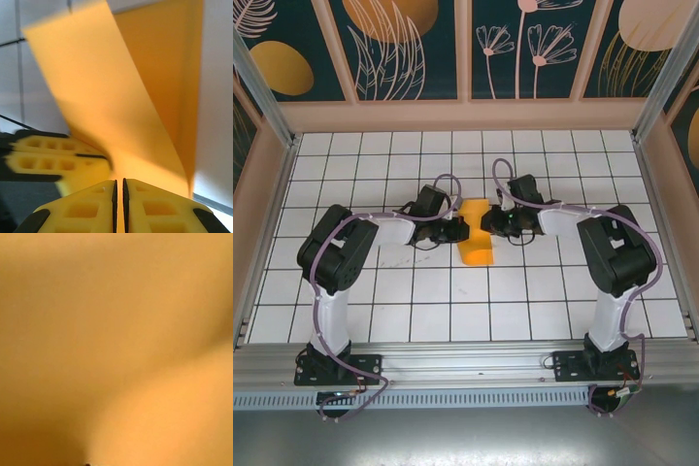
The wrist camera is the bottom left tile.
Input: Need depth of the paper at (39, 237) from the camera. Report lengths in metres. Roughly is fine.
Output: 0.09 metres.
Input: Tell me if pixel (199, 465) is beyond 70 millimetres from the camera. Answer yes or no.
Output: Yes.
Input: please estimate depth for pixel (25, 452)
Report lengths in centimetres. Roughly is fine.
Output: 9 centimetres.
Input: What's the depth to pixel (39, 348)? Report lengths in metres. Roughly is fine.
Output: 0.09 metres.
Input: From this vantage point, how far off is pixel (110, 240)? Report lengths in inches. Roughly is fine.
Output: 4 inches.
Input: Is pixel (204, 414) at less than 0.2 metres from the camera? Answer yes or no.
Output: Yes.
